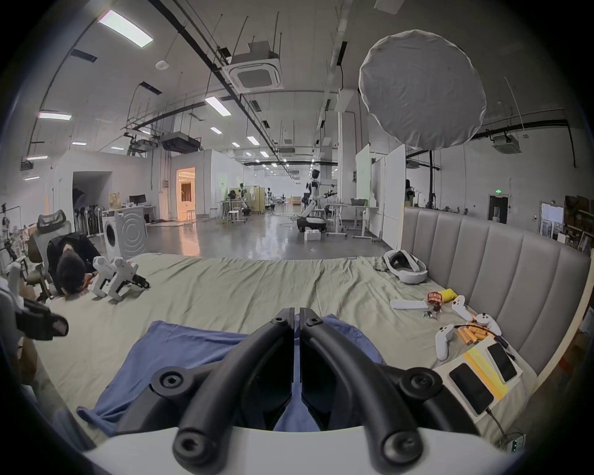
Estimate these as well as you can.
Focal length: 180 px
**Question:** Of the spot at [165, 166] and the spot at [281, 236], which one is farther from the camera? Use a full sentence.
**Answer:** Of the spot at [281, 236] and the spot at [165, 166], the camera is farther from the spot at [165, 166].

**Question:** Now find how far the spot at [282, 297] is from the spot at [200, 188]. Use a full sentence.
**Answer:** Going straight from the spot at [200, 188] to the spot at [282, 297] covers 7.14 metres.

**Question:** distance camera the spot at [342, 219]
Use a full sentence.
**Answer:** In camera coordinates, the spot at [342, 219] has a depth of 5.30 metres.

**Question:** what's the real distance the spot at [265, 294] to the spot at [281, 236]
Use a full sentence.
**Answer:** The direct distance between the spot at [265, 294] and the spot at [281, 236] works out to 3.26 metres.

**Question:** For this image, determine the depth of the spot at [282, 297]. Use a full sentence.
**Answer:** The z-distance from the camera to the spot at [282, 297] is 0.65 metres.

